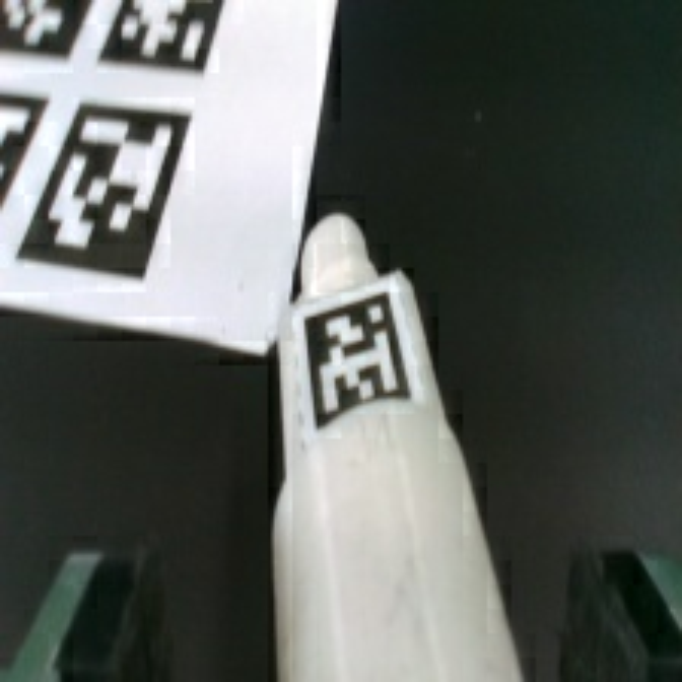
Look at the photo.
Q: In this image, is point (208, 430) over 8cm away from the camera? (yes/no)
A: Yes
Q: Compare the depth of point (357, 598) and point (500, 229). Which is farther?
A: Point (500, 229)
Q: How far is point (357, 598) to point (208, 430)? Round it.
A: 8cm
Q: If I drew a straight line from point (394, 208) to point (500, 229), how long would it be? Round it.
A: 4cm
Q: Do you think point (394, 208) or point (522, 449) is closer to the camera?
A: Point (522, 449)
Q: Could you check which is nearer to the camera, point (464, 47) or point (430, 509)?
A: Point (430, 509)
